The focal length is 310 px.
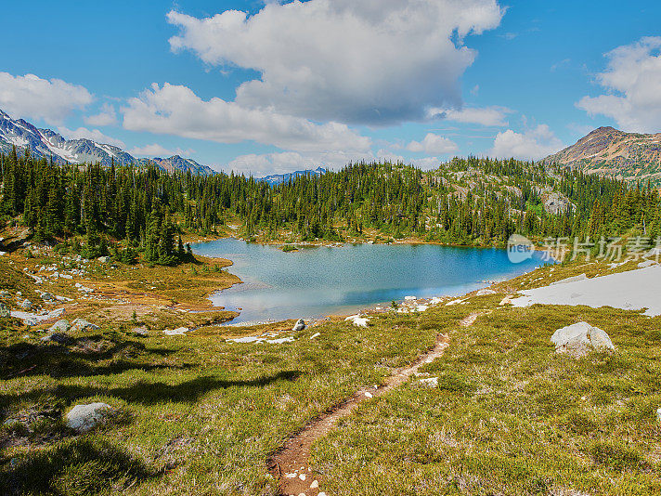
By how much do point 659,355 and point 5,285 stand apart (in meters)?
58.3

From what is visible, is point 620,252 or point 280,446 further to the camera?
point 620,252

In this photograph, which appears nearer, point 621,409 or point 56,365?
point 621,409

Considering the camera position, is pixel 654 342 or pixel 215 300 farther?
pixel 215 300

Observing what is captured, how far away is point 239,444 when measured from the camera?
8417 mm

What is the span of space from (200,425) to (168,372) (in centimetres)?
689

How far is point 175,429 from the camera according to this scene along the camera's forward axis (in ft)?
28.9

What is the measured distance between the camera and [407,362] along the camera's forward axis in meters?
15.6

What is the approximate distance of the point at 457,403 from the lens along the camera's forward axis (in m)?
10.2

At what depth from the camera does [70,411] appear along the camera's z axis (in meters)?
9.11

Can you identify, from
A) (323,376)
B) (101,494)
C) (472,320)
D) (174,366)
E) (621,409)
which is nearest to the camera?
(101,494)

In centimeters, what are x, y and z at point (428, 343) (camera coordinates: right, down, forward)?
(581, 564, 1814)

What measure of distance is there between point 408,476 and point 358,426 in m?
2.69

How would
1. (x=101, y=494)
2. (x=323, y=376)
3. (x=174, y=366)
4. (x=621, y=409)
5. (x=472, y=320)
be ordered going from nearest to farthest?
(x=101, y=494) < (x=621, y=409) < (x=323, y=376) < (x=174, y=366) < (x=472, y=320)

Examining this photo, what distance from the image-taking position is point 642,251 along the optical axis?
57.0 metres

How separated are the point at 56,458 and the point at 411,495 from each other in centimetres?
739

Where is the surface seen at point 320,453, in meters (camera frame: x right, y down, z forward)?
(-0.24, 5.41, 8.18)

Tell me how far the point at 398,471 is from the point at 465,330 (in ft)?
50.7

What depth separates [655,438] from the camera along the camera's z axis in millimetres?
7063

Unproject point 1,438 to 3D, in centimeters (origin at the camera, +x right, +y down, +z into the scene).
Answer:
(-751, 438, 741)

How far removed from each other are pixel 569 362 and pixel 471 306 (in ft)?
65.6

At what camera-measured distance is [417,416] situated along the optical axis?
9.55 m

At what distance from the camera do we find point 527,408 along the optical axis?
30.6 ft
